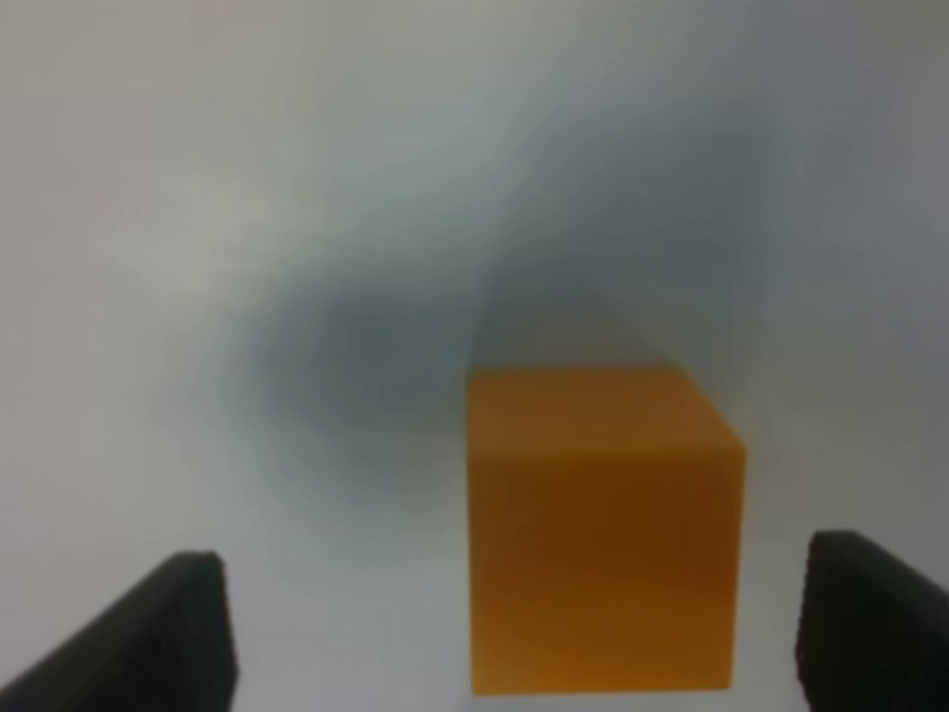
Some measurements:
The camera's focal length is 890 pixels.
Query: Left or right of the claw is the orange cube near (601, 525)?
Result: right
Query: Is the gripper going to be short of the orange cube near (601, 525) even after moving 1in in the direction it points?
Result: No.
